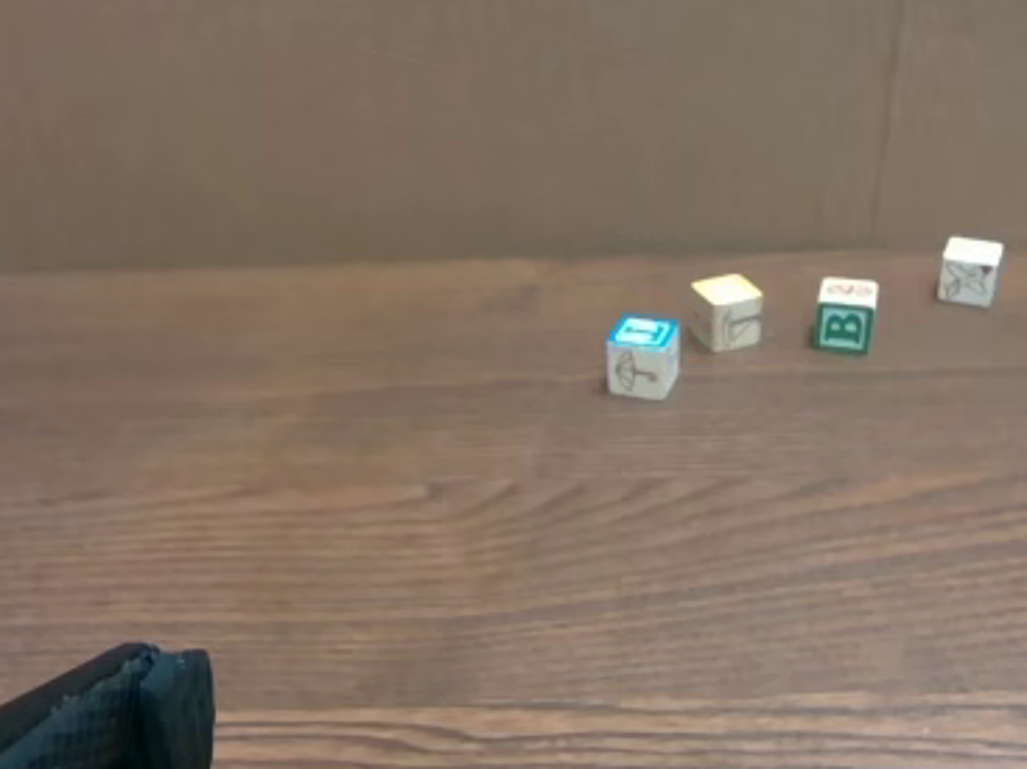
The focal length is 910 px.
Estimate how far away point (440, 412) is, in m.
0.459
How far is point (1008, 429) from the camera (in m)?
0.430
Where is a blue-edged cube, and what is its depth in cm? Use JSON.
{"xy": [642, 336], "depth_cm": 45.3}
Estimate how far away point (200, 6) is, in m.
0.584
